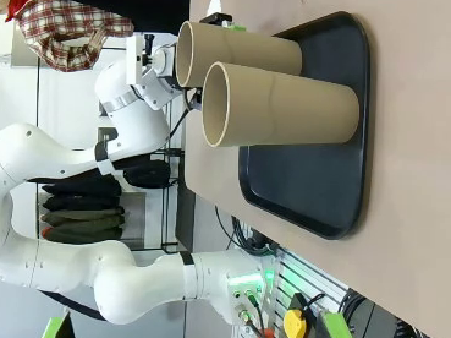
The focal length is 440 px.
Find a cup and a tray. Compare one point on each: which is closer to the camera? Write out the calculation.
Cup: at (251, 107), depth: about 40.7 cm
Tray: at (308, 184), depth: about 56.3 cm
Depths: 40.7 < 56.3
Closer: cup
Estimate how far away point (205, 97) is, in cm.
48.0
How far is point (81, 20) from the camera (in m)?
2.129
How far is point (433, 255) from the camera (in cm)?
35.2
